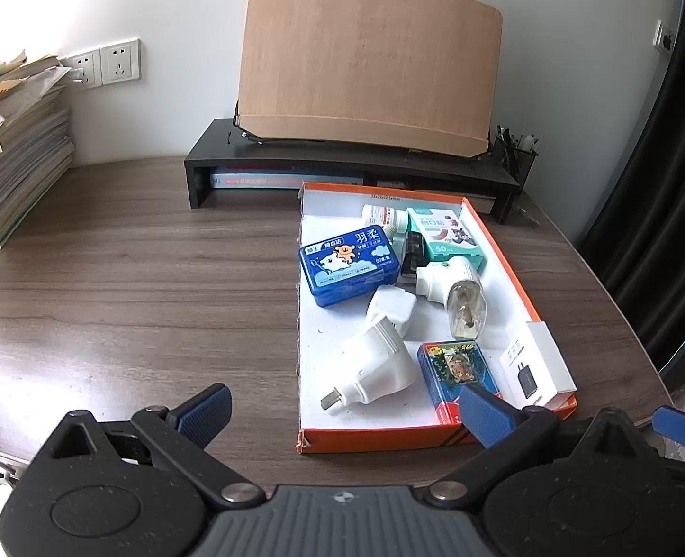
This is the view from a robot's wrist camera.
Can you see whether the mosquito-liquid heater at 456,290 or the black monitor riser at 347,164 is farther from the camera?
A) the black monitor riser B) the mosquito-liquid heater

A

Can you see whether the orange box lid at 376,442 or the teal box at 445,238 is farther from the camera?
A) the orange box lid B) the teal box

B

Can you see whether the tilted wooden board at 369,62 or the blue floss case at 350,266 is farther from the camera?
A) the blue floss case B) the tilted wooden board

B

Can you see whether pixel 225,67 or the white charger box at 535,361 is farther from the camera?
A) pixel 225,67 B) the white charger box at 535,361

A

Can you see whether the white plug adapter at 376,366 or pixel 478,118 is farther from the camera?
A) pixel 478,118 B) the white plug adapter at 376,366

A

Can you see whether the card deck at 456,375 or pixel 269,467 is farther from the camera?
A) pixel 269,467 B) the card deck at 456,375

B

